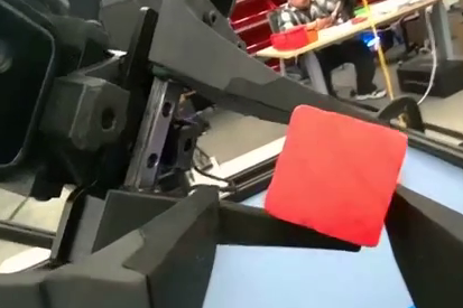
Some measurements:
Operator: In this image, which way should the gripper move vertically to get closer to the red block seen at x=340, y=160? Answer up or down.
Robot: up
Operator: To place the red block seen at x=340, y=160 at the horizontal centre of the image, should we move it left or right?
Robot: left
